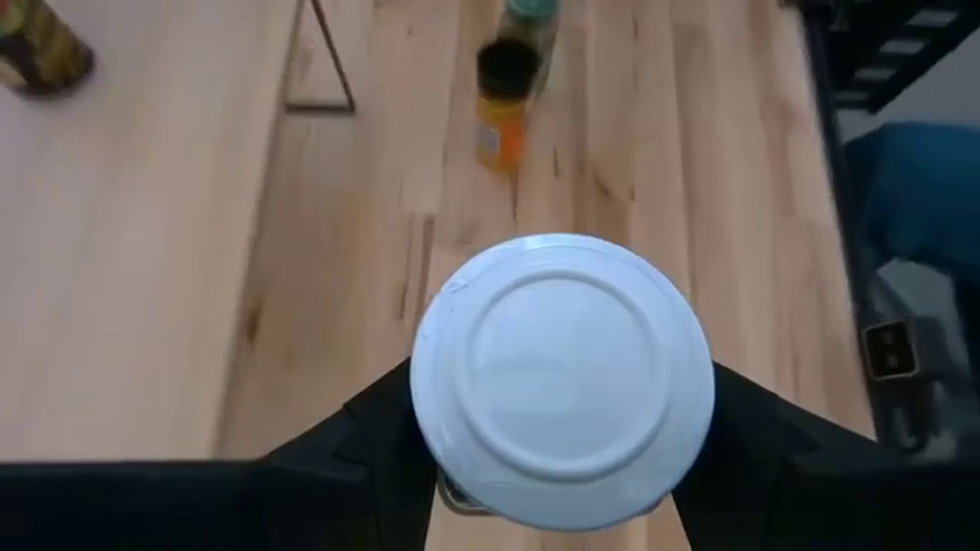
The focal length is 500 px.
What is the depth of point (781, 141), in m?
0.483
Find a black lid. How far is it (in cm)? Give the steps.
Pixel: (509, 60)
Opposite edges: (478, 68), (538, 68)
Apparent size = 538 - 478 = 60 px
Real size: about 4.3 cm
Distance from the camera = focal length * real size / apparent size = 500 * 4.3 / 60 = 35.8 cm
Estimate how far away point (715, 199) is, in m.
0.457
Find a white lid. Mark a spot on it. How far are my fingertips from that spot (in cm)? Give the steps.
Where the fingertips would meet: pixel (540, 367), depth: about 11.0 cm
White lid: pixel (562, 377), depth: about 7.2 cm
Forward = object depth - fingertip depth = 7.2 - 11.0 = -3.8 cm
Right of the fingertips: about 0.0 cm
Down from the fingertips: about -0.5 cm
Distance = sqrt(forward^2 + right^2 + down^2) = sqrt((-3.8)^2 + 0.0^2 + (-0.5)^2) = 3.8 cm
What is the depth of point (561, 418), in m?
0.070
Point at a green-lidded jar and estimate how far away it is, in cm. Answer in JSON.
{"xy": [46, 55], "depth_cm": 26.9}
